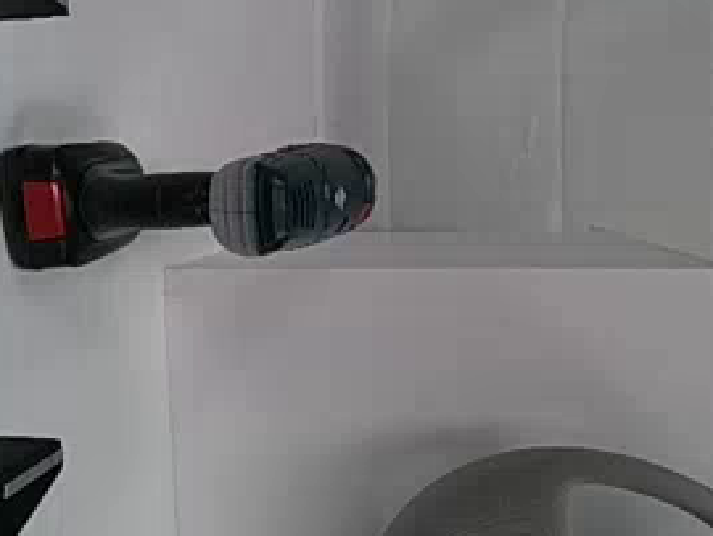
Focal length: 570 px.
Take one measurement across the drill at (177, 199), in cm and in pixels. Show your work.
Actual size ≈ 18.9 cm
Endpoints: (2, 208), (374, 190)
Size in pixels = √((374 - 2)² + (208 - 190)²) = 372 px
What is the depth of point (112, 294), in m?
0.382
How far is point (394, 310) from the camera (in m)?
0.411
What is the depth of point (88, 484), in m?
0.352
